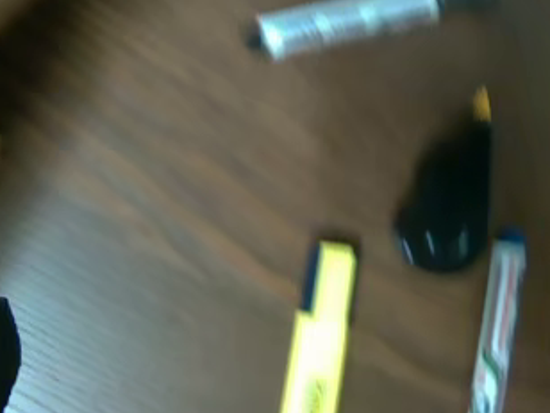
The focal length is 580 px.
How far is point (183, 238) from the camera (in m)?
0.277
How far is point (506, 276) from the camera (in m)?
0.289
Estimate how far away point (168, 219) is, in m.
0.277
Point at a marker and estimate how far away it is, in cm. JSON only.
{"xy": [508, 256], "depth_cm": 29.0}
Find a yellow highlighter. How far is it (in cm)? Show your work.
Location: (313, 381)
Edge pixels: (292, 343), (345, 351)
Size in pixels = sqrt((345 - 292)**2 + (351 - 343)**2) = 54 px
True size ~ 2.6 cm
Depth = focal length * true size / size in pixels = 580 * 2.6 / 54 = 27.9 cm
